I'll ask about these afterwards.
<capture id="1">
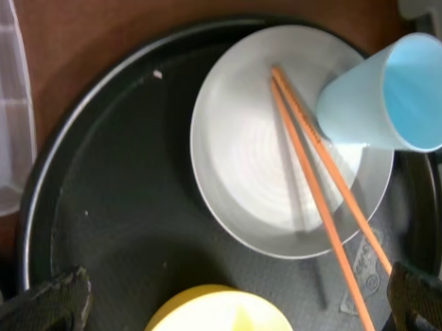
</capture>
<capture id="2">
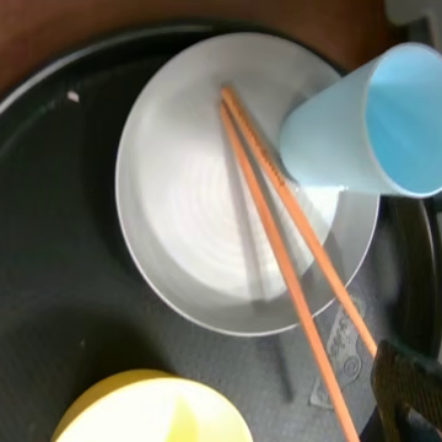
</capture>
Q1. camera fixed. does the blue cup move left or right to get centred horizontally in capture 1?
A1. Left

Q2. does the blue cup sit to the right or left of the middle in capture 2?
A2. Right

